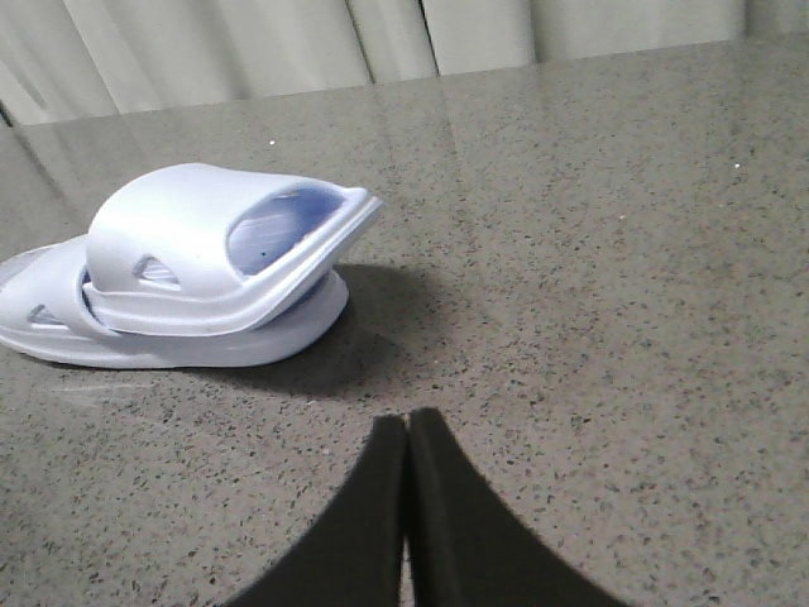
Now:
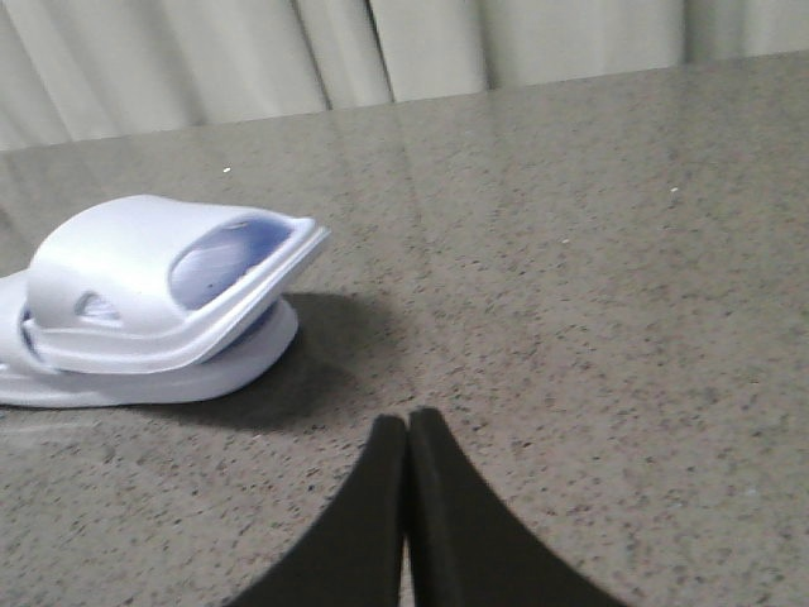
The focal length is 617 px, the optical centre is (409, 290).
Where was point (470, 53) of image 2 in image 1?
[520, 25]
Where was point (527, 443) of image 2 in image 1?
[587, 419]
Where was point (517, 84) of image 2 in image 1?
[567, 57]
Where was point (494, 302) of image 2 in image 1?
[549, 277]
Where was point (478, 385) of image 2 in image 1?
[534, 359]
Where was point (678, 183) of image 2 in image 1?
[741, 160]
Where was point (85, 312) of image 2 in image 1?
[144, 276]
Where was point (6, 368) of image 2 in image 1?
[67, 329]
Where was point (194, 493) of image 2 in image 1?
[251, 454]
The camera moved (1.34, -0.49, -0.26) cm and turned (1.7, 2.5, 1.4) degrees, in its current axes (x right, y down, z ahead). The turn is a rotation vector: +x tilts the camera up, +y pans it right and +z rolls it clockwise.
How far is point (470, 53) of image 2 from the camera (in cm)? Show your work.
In image 1: (520, 25)
Lens distortion: small
With the camera's turn undone = (520, 25) rotated by (-1.7, -2.5, -1.4) degrees = (485, 46)
Parallax in x = 485 - 470 = 15 px
Pixels from centre = 485 - 409 = 76 px
Depth = (focal length · move right - pixels from centre · move ahead) / parallax = (617 · 1.34 - 76 · (-0.26)) / 15 = (826.78 - (-19.76)) / 15 = 846.54 / 15 = 56.4 cm
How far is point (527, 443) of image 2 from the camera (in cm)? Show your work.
In image 1: (587, 419)
Lens distortion: small
With the camera's turn undone = (587, 419) rotated by (-1.7, -2.5, -1.4) degrees = (563, 433)
Parallax in x = 563 - 527 = 36 px
Pixels from centre = 563 - 409 = 154 px
Depth = (focal length · move right - pixels from centre · move ahead) / parallax = (617 · 1.34 - 154 · (-0.26)) / 36 = (826.78 - (-40.04)) / 36 = 866.82 / 36 = 24.1 cm
